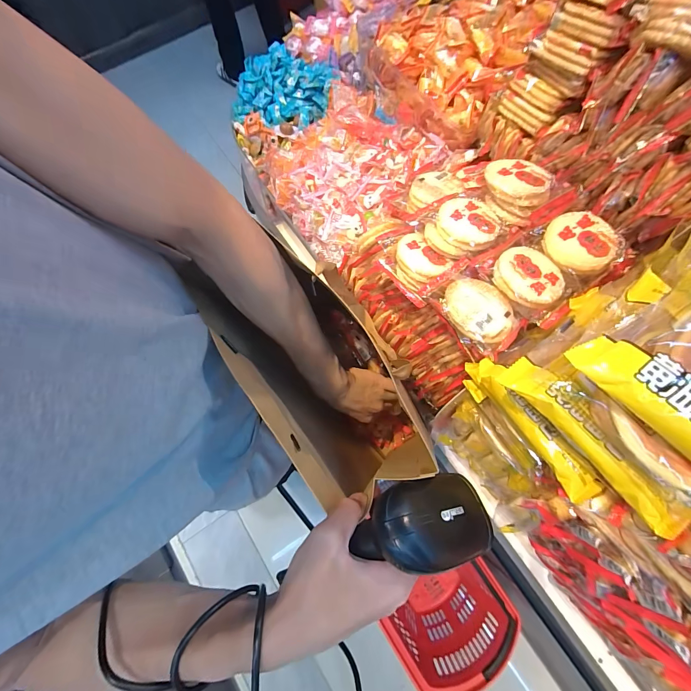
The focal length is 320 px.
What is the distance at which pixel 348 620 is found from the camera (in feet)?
0.707

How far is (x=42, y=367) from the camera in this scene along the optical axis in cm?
17.5

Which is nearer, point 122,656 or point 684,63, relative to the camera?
point 122,656

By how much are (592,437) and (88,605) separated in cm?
43.5

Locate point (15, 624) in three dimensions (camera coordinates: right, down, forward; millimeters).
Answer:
(-216, 182, 209)

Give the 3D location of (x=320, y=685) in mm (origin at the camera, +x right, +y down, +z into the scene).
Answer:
(-85, 1166, 1100)

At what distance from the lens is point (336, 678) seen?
3.624 feet

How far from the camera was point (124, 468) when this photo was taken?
0.776 feet

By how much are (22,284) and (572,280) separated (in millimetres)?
451

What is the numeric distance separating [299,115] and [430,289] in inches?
22.38

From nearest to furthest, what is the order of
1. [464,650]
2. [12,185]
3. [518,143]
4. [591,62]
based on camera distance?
[12,185], [591,62], [518,143], [464,650]

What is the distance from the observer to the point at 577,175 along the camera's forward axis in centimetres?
38.2

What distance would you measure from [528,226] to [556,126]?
11.8 centimetres

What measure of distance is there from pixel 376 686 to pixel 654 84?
1.699 metres

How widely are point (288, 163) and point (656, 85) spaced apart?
521mm

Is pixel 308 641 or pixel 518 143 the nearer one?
pixel 308 641

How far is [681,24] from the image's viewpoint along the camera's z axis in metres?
0.262

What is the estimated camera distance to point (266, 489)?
20.01 inches

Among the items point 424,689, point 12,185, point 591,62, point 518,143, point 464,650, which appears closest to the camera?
point 12,185

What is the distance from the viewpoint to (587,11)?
330mm

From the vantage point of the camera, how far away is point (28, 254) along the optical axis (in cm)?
16.2

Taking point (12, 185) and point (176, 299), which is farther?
point (176, 299)

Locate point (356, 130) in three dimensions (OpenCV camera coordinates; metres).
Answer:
(0.020, -0.377, 0.562)
